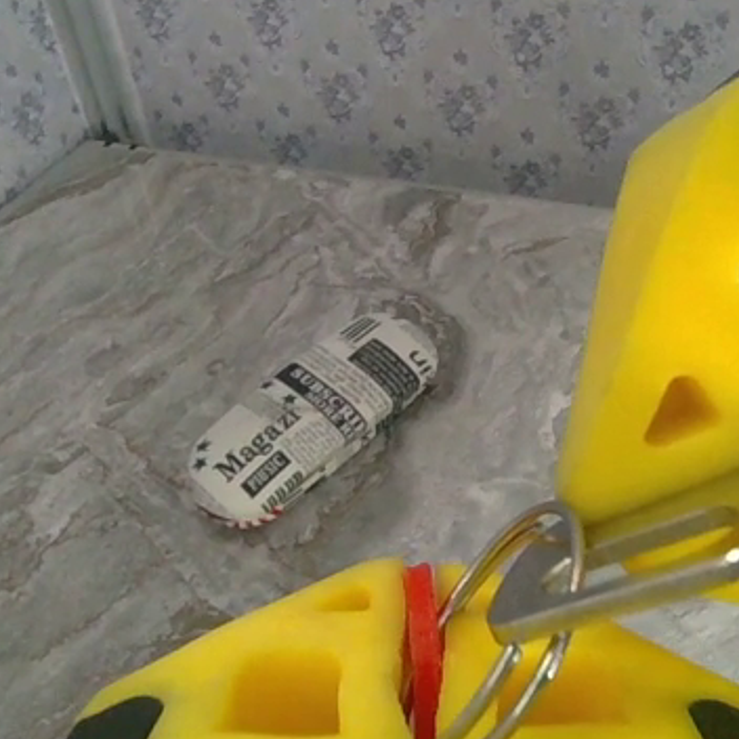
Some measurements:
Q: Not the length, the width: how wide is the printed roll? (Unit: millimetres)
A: 64 millimeters.
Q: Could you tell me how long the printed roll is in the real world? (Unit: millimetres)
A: 159 millimeters.
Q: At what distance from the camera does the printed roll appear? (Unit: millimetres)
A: 438 millimeters.
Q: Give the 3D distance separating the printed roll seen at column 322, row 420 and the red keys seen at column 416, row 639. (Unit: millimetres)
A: 370 millimeters.
